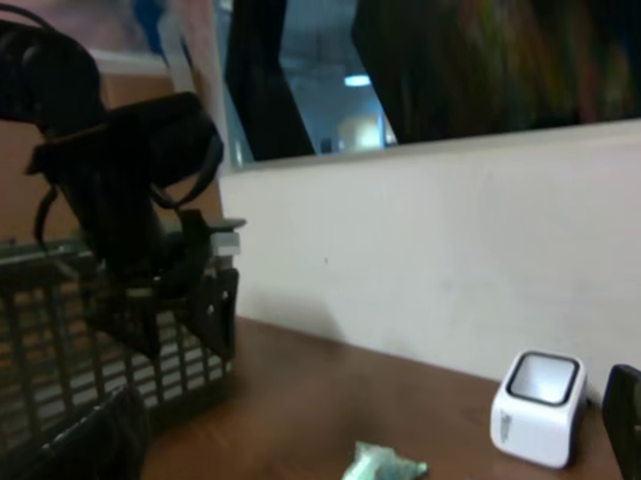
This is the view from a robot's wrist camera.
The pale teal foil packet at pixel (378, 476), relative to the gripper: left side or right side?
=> right
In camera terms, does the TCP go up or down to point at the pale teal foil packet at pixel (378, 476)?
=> down
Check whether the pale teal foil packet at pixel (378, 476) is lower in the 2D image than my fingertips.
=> yes
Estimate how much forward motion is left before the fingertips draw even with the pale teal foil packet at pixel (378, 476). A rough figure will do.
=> around 9 inches
